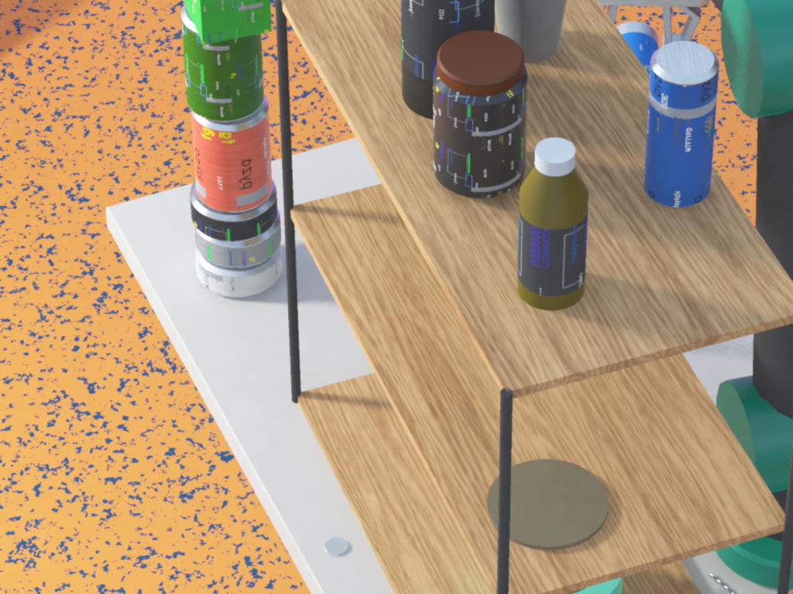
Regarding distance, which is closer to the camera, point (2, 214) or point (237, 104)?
point (237, 104)

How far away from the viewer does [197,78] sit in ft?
10.17

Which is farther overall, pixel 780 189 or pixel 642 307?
pixel 780 189

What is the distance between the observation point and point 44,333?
449.4 cm

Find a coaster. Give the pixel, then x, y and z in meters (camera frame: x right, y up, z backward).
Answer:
(551,504), at (0.127, -0.171, -2.711)

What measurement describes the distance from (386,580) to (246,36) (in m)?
0.52

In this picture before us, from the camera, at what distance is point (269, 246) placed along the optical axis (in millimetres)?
3243

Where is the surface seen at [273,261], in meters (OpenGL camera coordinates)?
(-0.121, 0.035, -3.260)

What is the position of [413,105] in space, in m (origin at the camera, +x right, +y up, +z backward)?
(0.014, 0.158, -2.718)

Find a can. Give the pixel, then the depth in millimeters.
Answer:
(233, 161), 3153 millimeters

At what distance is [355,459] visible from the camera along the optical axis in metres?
3.09

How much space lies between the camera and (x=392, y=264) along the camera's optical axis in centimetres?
293.7

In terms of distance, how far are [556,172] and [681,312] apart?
16.3 cm

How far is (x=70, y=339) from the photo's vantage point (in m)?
4.48

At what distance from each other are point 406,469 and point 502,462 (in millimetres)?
563

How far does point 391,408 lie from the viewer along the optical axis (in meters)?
3.14

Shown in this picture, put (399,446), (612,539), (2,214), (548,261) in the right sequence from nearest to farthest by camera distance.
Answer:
1. (548,261)
2. (612,539)
3. (399,446)
4. (2,214)

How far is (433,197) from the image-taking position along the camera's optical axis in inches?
104.01

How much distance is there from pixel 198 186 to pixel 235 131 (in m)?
0.10
